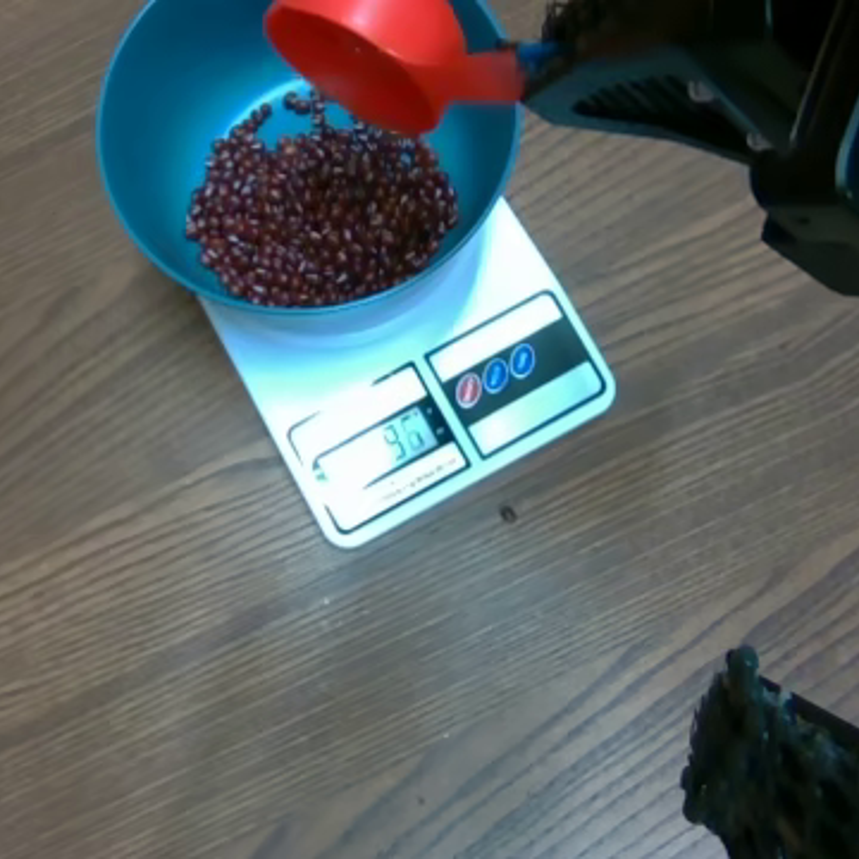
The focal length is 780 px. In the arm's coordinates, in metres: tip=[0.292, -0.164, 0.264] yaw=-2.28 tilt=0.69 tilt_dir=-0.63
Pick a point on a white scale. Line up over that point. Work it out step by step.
White scale: at (416, 390)
Where the gripper would land: (376, 640)
Offset right in the image ≈ 0.019 m
Offset up in the image ≈ 0.113 m
Image right, in the arm's axes = (cos(yaw), sin(yaw)) = (cos(-2.28), sin(-2.28)) = (-0.651, -0.759)
Image up, in the arm's axes = (-sin(yaw), cos(yaw)) = (0.759, -0.651)
Move = offset right × image right + offset up × image up = 0.019 × (-0.651, -0.759) + 0.113 × (0.759, -0.651) = (0.073, -0.088) m
Target = tip + move = (0.292, -0.164) + (0.073, -0.088) = (0.365, -0.252) m
Distance to move = √(0.073² + (-0.088)²) = 0.114 m
Already lined up (within 0.02 m)? 0.114 ≥ 0.02, so no
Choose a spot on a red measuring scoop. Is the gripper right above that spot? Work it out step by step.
Red measuring scoop: at (373, 48)
Where the gripper would land: (376, 640)
Offset right in the image ≈ 0.003 m
Offset up in the image ≈ 0.178 m
Image right, in the arm's axes = (cos(yaw), sin(yaw)) = (cos(-2.28), sin(-2.28)) = (-0.651, -0.759)
Image up, in the arm's axes = (-sin(yaw), cos(yaw)) = (0.759, -0.651)
Move = offset right × image right + offset up × image up = 0.003 × (-0.651, -0.759) + 0.178 × (0.759, -0.651) = (0.133, -0.118) m
Target = tip + move = (0.292, -0.164) + (0.133, -0.118) = (0.425, -0.282) m
Distance to move = √(0.133² + (-0.118)²) = 0.178 m
Lined up (within 0.02 m)? 0.178 ≥ 0.02, so no
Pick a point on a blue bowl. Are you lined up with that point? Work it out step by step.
Blue bowl: at (199, 70)
Where the gripper would land: (376, 640)
Offset right in the image ≈ -0.079 m
Offset up in the image ≈ 0.251 m
Image right, in the arm's axes = (cos(yaw), sin(yaw)) = (cos(-2.28), sin(-2.28)) = (-0.651, -0.759)
Image up, in the arm's axes = (-sin(yaw), cos(yaw)) = (0.759, -0.651)
Move = offset right × image right + offset up × image up = -0.079 × (-0.651, -0.759) + 0.251 × (0.759, -0.651) = (0.242, -0.103) m
Target = tip + move = (0.292, -0.164) + (0.242, -0.103) = (0.534, -0.267) m
Distance to move = √(0.242² + (-0.103)²) = 0.263 m
Lined up (within 0.02 m)? 0.263 ≥ 0.02, so no
